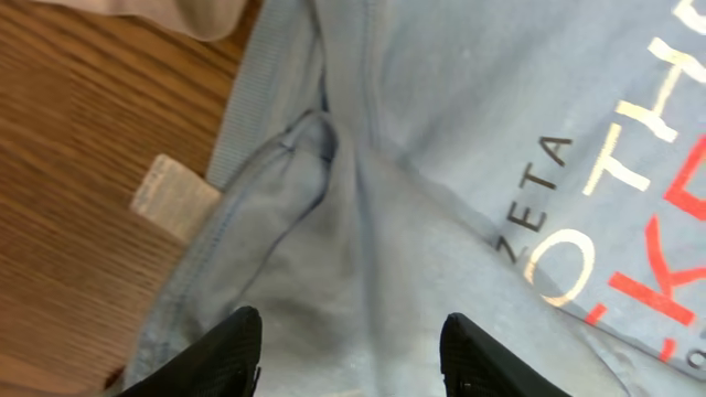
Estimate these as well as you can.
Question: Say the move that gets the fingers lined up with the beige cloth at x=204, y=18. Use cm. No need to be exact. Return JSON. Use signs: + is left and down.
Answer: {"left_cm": 5, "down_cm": -7}

